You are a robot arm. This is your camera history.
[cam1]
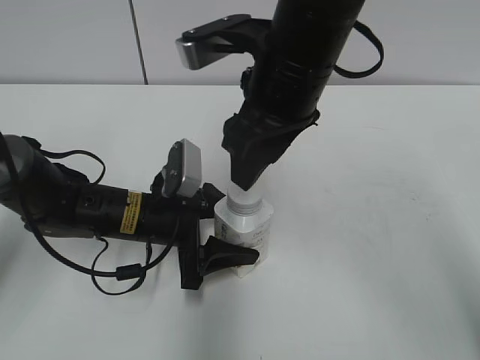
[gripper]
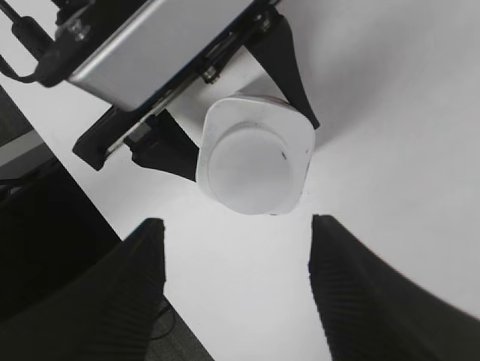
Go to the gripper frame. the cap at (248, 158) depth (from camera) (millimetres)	169
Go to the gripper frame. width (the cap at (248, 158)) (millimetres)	59
